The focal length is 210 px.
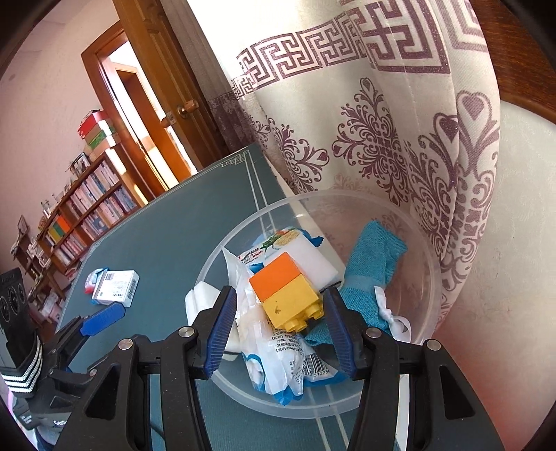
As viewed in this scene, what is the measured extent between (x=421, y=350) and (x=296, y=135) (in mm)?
215

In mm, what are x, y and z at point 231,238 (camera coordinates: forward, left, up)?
(246, 55, -4)

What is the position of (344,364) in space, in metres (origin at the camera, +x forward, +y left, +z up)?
(0.070, -0.026, -0.051)

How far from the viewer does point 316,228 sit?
25.6 centimetres

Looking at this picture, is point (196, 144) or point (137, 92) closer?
point (196, 144)

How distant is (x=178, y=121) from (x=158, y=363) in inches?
33.80

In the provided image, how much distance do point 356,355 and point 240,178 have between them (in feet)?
1.385

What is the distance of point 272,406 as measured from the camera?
10.3 centimetres

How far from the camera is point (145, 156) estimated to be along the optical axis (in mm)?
1339

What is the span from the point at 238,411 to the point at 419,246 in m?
0.206

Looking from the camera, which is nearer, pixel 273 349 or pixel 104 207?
pixel 273 349

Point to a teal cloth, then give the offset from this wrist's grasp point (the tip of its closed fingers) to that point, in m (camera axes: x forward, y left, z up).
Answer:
(371, 263), offset (0.018, -0.068, 0.015)

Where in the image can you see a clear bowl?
(429, 278)

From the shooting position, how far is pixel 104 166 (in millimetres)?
1139

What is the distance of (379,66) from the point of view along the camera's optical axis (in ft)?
0.266

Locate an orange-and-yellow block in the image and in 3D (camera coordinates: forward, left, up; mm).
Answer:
(285, 291), at (124, -4, -33)

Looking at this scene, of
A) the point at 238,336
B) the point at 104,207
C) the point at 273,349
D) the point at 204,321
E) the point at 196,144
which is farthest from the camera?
the point at 104,207

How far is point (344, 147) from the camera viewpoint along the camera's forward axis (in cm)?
22.5

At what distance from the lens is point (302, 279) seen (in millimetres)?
123

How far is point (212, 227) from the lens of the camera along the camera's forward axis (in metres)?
0.345
